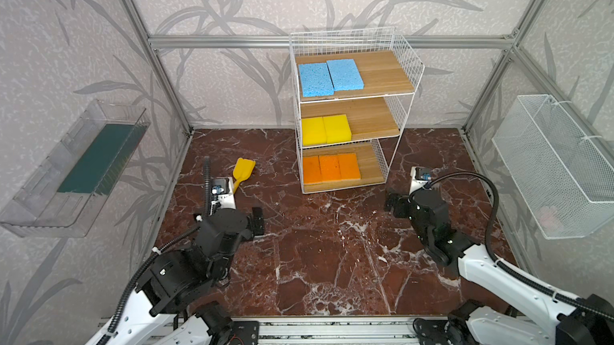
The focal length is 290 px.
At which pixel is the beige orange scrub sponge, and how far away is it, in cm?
(316, 168), 106.8 cm
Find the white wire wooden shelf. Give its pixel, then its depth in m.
(355, 89), 0.744 m
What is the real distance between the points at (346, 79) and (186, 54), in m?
0.61
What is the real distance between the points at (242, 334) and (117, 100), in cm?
73.3
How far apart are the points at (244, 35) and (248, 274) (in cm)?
75.0
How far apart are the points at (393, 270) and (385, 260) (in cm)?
3.4
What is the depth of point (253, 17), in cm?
92.8
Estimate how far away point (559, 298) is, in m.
0.45
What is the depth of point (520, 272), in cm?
50.7
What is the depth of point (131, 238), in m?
0.92
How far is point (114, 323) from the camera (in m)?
0.42
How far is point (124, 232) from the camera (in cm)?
88.3
